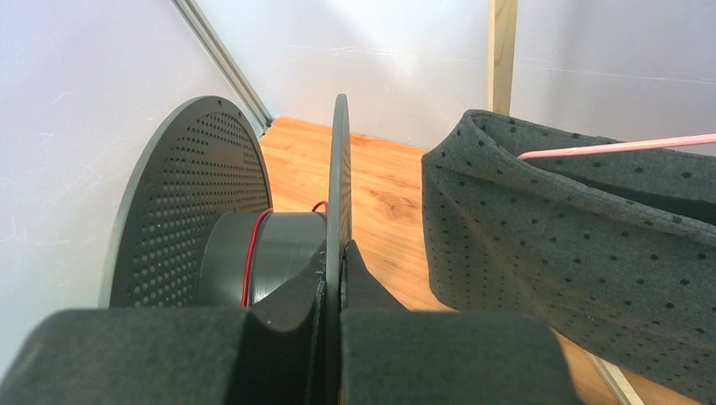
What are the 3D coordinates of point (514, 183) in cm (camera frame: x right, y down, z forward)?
(10.5, -1.1, 23.8)

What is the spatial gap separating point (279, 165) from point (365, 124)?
0.757ft

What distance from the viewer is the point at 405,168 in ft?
2.49

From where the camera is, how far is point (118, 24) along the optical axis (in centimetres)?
66.0

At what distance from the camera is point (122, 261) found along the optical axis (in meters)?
0.10

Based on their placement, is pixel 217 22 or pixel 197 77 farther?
pixel 197 77

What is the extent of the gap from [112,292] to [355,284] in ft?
0.22

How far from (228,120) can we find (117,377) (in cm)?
16.2

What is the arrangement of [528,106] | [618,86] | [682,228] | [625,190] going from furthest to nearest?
1. [528,106]
2. [618,86]
3. [625,190]
4. [682,228]

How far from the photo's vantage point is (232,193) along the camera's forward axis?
18.1 centimetres

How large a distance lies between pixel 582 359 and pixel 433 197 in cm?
36.7

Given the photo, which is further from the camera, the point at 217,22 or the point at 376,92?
the point at 217,22

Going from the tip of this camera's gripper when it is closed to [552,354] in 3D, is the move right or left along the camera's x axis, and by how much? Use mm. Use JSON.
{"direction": "right", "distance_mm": 23}

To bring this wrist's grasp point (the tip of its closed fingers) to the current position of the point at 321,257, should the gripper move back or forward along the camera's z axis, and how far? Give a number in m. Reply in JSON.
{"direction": "back", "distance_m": 0.030}

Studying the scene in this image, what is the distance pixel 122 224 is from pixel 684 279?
315 millimetres

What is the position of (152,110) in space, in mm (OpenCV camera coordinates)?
(-423, -187, 754)

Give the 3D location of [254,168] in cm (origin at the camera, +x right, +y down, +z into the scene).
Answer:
(-5.8, -1.9, 21.2)

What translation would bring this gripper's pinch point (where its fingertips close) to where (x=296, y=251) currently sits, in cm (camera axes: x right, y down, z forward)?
(-1.9, 0.3, 1.0)

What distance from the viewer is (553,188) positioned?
21.6cm

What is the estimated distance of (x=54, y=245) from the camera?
67.2 cm

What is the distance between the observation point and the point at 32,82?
583 millimetres

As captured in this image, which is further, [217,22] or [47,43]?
[217,22]

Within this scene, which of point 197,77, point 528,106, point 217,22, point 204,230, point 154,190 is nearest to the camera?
point 154,190

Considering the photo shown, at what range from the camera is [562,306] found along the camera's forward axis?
1.105 ft

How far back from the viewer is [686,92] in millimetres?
421

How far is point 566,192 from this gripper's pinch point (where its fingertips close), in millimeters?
147

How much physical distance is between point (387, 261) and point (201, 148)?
1.771ft
